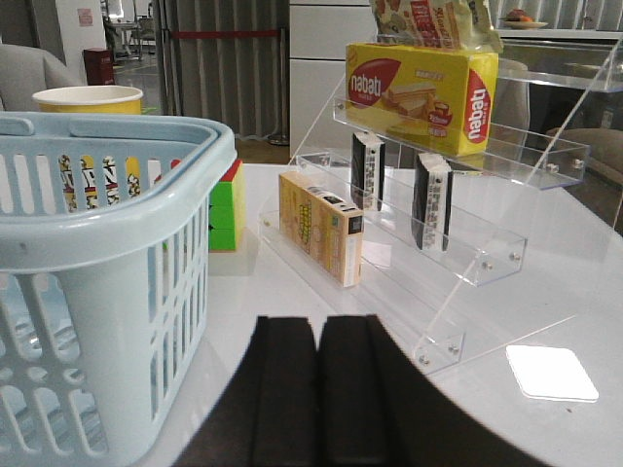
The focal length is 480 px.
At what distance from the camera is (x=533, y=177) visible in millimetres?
367

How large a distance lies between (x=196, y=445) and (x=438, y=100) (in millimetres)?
431

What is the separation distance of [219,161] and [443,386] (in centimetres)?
24.4

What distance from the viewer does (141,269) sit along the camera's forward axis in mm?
244

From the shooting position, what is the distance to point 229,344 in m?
0.42

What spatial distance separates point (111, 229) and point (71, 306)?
0.175 feet

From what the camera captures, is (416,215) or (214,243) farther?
(214,243)

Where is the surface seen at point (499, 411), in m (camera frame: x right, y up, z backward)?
(0.141, -0.139, -0.357)

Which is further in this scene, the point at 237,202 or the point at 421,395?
the point at 237,202

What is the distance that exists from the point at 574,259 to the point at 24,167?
58.7 centimetres

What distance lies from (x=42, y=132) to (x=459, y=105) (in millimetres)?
362

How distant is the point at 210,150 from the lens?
0.31 m

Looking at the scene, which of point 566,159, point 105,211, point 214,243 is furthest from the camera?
point 214,243

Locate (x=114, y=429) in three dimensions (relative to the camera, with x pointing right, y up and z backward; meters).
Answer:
(-0.112, -0.119, -0.278)

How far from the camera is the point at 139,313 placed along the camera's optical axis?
255mm

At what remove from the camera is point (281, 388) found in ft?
0.29

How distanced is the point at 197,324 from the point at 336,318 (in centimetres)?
30.6

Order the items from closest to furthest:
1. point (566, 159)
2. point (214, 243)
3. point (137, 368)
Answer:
point (137, 368)
point (566, 159)
point (214, 243)

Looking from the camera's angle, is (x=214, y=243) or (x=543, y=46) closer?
(x=543, y=46)

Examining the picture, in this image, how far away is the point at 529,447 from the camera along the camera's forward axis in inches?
12.91

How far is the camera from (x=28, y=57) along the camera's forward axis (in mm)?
1593

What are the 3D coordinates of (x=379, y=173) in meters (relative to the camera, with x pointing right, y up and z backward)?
(0.073, 0.050, -0.493)

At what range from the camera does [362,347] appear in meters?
0.10
